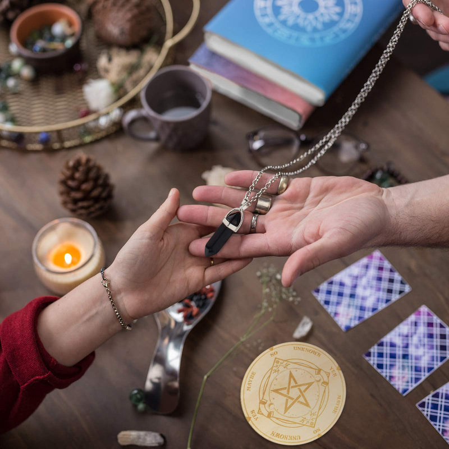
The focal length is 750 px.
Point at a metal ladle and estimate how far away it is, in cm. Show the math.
Pixel: (170, 356)
Opposite edges: (152, 411), (212, 284)
Apparent size = sqrt((212 - 152)^2 + (411 - 284)^2) = 140 px
Actual size ≈ 15.4 cm
Depth = focal length * actual size / apparent size = 750 * 15.4 / 140 = 82.5 cm
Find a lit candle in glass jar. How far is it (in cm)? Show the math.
Pixel: (67, 254)
Opposite edges: (46, 286), (87, 223)
Apparent size = sqrt((87 - 46)^2 + (286 - 223)^2) = 75 px
Actual size ≈ 8.7 cm
Depth = focal length * actual size / apparent size = 750 * 8.7 / 75 = 87.0 cm
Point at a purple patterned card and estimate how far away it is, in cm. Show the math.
Pixel: (361, 290)
Opposite edges: (324, 307), (398, 273)
Apparent size = sqrt((398 - 324)^2 + (307 - 273)^2) = 81 px
Actual size ≈ 9.4 cm
Depth = focal length * actual size / apparent size = 750 * 9.4 / 81 = 87.0 cm
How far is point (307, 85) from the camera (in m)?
0.936
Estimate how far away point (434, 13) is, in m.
0.834
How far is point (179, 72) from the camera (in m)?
0.927
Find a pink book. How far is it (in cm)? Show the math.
Pixel: (251, 88)
Opposite edges: (192, 56), (306, 119)
Apparent size = sqrt((306 - 192)^2 + (119 - 56)^2) = 130 px
Actual size ≈ 17.0 cm
Depth = focal length * actual size / apparent size = 750 * 17.0 / 130 = 98.1 cm
